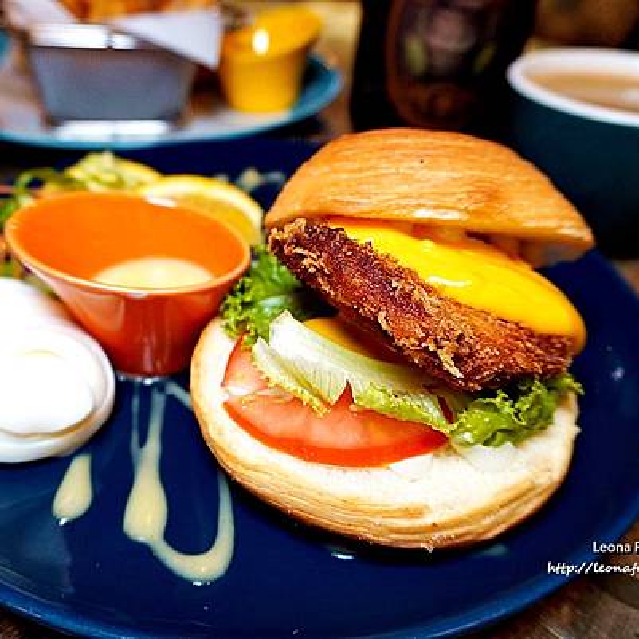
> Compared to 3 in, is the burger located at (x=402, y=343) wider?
Yes
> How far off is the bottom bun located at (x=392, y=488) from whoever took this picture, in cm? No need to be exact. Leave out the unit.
27
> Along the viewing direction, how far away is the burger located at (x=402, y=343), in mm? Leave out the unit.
270
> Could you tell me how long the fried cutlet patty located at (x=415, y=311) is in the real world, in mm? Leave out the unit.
89
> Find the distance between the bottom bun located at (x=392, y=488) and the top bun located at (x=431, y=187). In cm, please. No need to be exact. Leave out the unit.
9
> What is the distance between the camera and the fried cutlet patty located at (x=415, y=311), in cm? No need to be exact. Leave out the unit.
27
